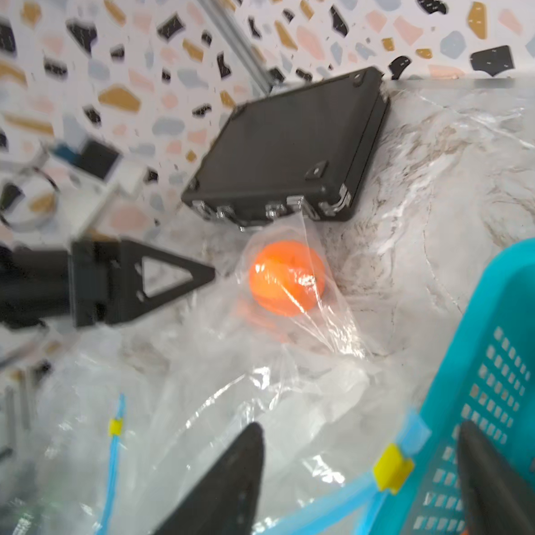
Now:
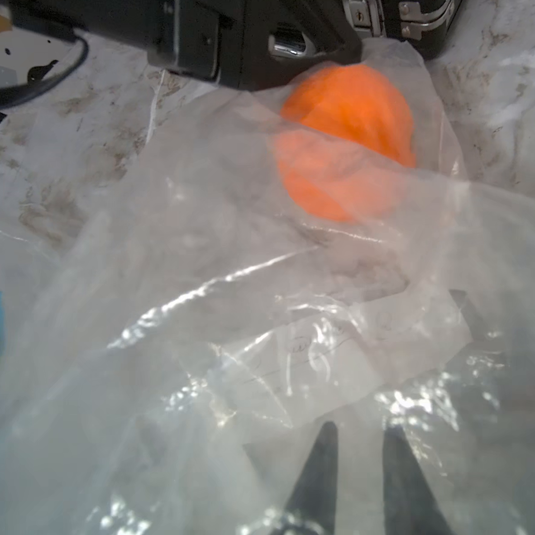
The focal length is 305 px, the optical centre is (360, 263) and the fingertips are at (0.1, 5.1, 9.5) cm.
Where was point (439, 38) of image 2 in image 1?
[348, 210]
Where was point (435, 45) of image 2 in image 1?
[345, 215]
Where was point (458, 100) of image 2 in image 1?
[362, 241]
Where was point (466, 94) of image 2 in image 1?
[366, 237]
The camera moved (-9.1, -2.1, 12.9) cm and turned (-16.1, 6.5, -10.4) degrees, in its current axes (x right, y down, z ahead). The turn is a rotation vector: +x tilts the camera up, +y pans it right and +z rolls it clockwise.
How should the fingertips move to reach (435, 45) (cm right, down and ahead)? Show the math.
In image 1: (345, 215)
Lens distortion: small
With the camera's turn undone = (345, 215) rotated by (16.1, -6.5, 10.4) degrees = (325, 114)
Shift in x = 325 - 435 = -110 px
Pixels from centre = 325 - 360 = -35 px
Depth = (focal length × move right - pixels from centre × move ahead) / shift = (305 × (-9.1) - (-35) × 12.9) / (-110) = (-2775.5 - (-451.5)) / (-110) = -2324 / (-110) = 21.1 cm
Right of the camera ≈ 5.2 cm
Down from the camera ≈ -14.1 cm
From the fingertips = (right, down, depth) - fingertips = (5.2, -14.1, 21.1) - (0.1, 5.1, 9.5) = (5.1, -19.2, 11.6) cm
If I closed now, would that point be between the fingertips? no
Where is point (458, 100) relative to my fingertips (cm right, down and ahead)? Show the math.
In image 1: (362, 241)
Lens distortion: small
With the camera's turn undone = (362, 241) rotated by (16.1, -6.5, 10.4) degrees = (339, 148)
Shift in x = 339 - 458 = -119 px
Pixels from centre = 339 - 360 = -21 px
Depth = (focal length × move right - pixels from centre × move ahead) / shift = (305 × (-9.1) - (-21) × 12.9) / (-119) = (-2775.5 - (-270.9)) / (-119) = -2504.6 / (-119) = 21.0 cm
Right of the camera ≈ 6.8 cm
Down from the camera ≈ -10.5 cm
From the fingertips = (right, down, depth) - fingertips = (6.8, -10.5, 21.0) - (0.1, 5.1, 9.5) = (6.7, -15.6, 11.5) cm
If I closed now, would that point be between the fingertips? no
